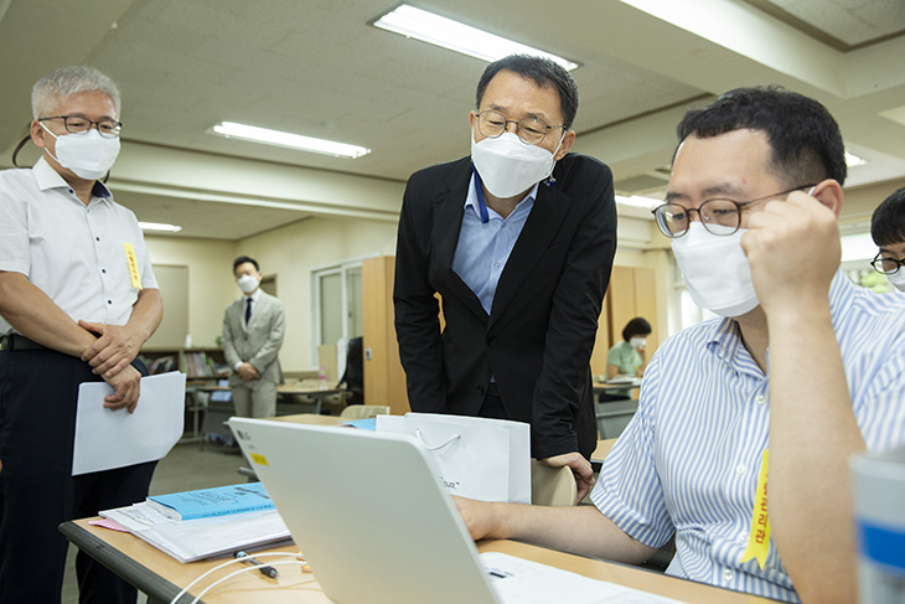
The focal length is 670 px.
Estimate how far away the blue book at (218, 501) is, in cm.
127.1
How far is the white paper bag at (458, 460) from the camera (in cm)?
123.9
